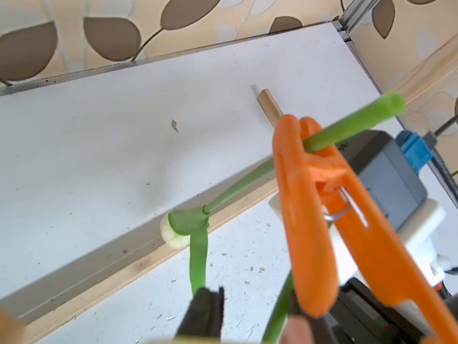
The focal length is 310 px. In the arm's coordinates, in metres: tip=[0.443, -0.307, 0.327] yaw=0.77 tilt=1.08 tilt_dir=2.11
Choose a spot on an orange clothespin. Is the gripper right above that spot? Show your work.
Orange clothespin: at (297, 195)
Where the gripper would land: (254, 303)
Gap right in the image ~ 0.003 m
Gap up in the image ~ 0.023 m
Image right, in the arm's axes = (cos(yaw), sin(yaw)) = (cos(0.77), sin(0.77)) = (0.718, 0.696)
Image up, in the arm's axes = (-sin(yaw), cos(yaw)) = (-0.696, 0.718)
Move = gap right * image right + gap up * image up = 0.003 * (0.718, 0.696) + 0.023 * (-0.696, 0.718) = (-0.014, 0.019) m
Target = tip + move = (0.443, -0.307) + (-0.014, 0.019) = (0.429, -0.288) m
Length of the move = sqrt((-0.014)**2 + 0.019**2) = 0.024 m
Lined up (within 0.02 m)? 0.024 >= 0.02, so no
